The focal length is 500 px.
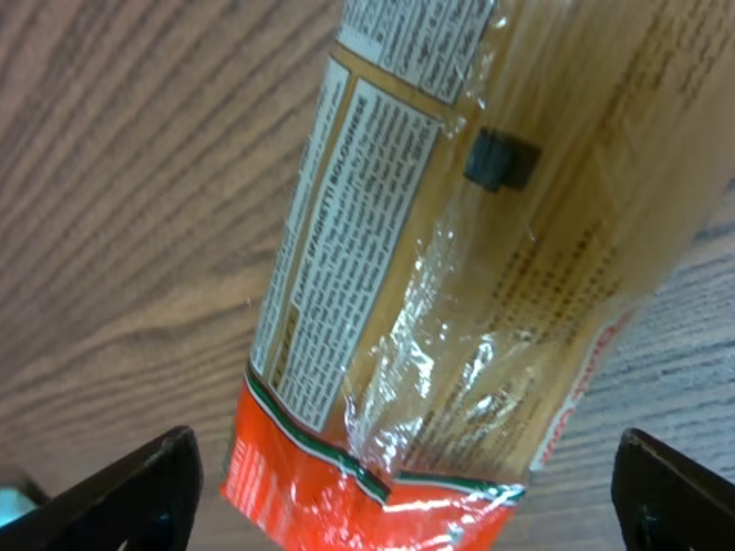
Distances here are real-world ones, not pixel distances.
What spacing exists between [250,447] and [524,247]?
89 mm

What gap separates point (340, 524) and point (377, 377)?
0.047m

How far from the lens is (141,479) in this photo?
3.06 inches

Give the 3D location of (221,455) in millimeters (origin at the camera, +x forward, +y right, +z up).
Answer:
(198, -57, -70)

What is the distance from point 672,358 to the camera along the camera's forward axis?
0.396 feet

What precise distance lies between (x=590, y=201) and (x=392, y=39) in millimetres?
40

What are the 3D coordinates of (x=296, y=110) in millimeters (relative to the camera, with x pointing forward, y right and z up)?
(132, -18, 43)

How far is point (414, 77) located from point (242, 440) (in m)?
0.100

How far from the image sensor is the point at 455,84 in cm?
7.4

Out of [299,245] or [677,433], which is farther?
[677,433]

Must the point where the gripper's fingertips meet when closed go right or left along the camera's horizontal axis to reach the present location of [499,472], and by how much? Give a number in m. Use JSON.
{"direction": "right", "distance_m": 0.023}

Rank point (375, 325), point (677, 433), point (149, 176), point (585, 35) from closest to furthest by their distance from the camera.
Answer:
point (585, 35), point (375, 325), point (677, 433), point (149, 176)

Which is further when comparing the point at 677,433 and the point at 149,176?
the point at 149,176

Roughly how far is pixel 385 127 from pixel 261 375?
6.7cm

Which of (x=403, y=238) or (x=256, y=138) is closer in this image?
(x=403, y=238)

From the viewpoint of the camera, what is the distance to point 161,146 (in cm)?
15.1

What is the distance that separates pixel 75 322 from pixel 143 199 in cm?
6.8

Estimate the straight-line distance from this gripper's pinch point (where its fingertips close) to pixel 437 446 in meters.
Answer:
0.014

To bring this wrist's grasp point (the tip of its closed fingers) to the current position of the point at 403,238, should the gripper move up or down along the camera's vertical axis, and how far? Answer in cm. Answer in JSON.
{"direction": "up", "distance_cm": 4.1}

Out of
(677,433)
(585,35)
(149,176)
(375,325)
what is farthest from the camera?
(149,176)

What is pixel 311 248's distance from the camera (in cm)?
9.7

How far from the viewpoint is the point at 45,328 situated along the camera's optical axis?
8.09 inches

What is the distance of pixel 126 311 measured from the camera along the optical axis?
0.607ft

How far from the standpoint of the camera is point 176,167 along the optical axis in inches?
6.00

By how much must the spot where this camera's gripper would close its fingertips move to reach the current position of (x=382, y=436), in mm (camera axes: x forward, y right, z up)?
(12, -4, 0)

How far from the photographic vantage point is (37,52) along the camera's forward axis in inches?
6.07

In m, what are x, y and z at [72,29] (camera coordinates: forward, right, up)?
(0.147, -0.084, 0.070)
